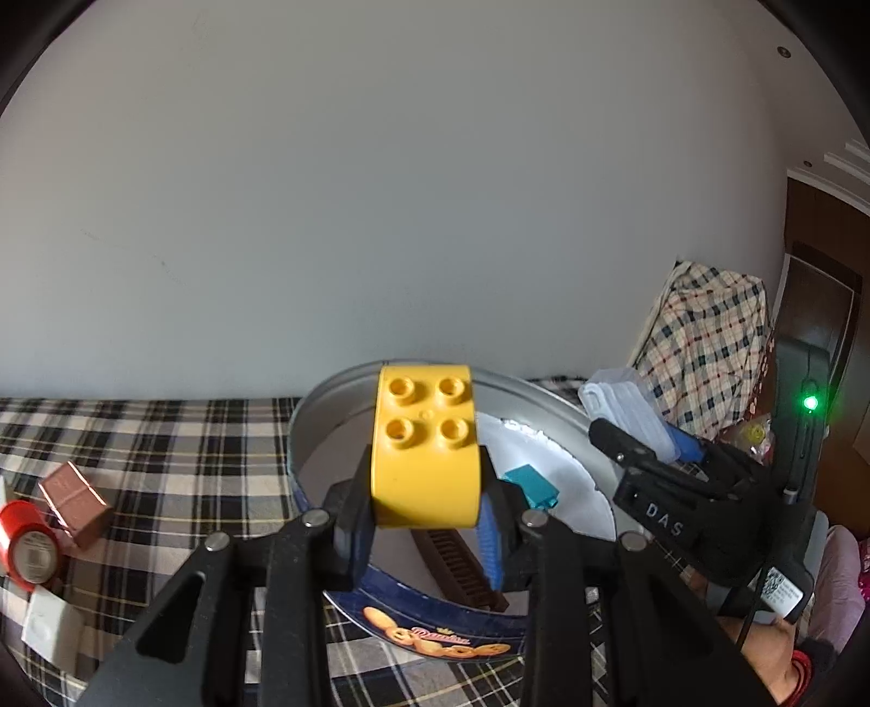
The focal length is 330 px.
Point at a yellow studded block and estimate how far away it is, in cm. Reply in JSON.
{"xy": [424, 452], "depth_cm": 9.7}
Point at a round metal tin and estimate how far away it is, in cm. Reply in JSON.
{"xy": [327, 403], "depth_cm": 27.7}
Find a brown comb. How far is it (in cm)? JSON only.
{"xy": [460, 566], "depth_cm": 18.3}
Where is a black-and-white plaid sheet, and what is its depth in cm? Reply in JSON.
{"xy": [163, 435], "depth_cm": 24.2}
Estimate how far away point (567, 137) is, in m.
0.34
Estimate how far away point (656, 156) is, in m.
0.41
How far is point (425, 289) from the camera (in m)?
0.38
